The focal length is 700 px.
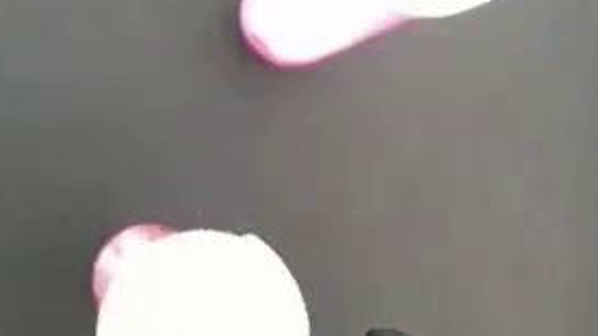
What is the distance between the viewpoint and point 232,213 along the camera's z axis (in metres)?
0.148

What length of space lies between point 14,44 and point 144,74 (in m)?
0.027

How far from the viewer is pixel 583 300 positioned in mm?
173

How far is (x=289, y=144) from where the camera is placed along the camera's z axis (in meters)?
0.152

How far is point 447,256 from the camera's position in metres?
0.163

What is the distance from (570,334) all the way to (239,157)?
86 millimetres

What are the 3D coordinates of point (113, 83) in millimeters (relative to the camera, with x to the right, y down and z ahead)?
(-37, -17, 141)

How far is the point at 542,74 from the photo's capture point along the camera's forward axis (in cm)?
17.1

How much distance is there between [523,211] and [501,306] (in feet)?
0.070

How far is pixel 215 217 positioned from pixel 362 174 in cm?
3.3

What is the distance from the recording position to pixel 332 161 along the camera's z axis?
0.155m

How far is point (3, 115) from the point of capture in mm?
134

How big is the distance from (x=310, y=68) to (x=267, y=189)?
0.088 ft

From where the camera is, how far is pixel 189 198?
0.145 metres

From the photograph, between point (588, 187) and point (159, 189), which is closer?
point (159, 189)

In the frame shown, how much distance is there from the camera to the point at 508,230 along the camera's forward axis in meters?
0.168

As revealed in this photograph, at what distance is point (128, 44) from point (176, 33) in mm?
10

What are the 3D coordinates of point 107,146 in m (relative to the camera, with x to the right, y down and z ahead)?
(-0.039, -0.005, 0.140)

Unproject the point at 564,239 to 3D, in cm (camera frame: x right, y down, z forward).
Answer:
(5.7, 1.7, 17.2)

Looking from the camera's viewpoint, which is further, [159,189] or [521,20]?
[521,20]
